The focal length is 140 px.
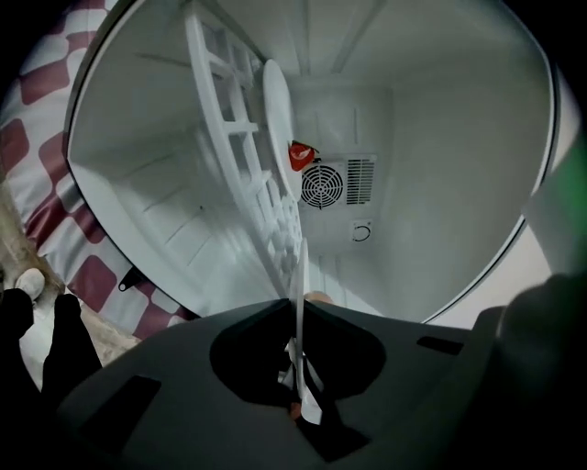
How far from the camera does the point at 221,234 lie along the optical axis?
12.86 inches

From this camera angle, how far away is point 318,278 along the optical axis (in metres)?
0.294

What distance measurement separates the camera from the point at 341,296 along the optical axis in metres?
0.253

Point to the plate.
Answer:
(300, 271)

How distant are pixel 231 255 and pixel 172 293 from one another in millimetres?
188

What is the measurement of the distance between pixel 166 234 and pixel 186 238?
0.043 meters

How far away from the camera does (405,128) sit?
5.50 inches

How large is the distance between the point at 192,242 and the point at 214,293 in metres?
0.129

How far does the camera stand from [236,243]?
14.57 inches

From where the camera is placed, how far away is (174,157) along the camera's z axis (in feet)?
0.619

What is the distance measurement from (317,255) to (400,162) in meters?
0.263

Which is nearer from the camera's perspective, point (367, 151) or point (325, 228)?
point (367, 151)

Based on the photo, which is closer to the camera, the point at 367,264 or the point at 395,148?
the point at 395,148

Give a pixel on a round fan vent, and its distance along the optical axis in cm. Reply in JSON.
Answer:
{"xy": [323, 184], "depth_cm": 23.4}

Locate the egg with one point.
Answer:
(320, 298)

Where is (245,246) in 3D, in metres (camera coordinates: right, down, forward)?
(-0.137, 0.036, 0.379)

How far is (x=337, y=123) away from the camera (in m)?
0.176

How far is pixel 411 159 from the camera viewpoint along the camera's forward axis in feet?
0.492

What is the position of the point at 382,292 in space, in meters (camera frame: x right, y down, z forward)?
(0.176, 0.117, 0.237)

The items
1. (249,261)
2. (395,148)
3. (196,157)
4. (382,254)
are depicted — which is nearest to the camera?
(395,148)

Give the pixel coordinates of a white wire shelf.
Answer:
(243, 175)
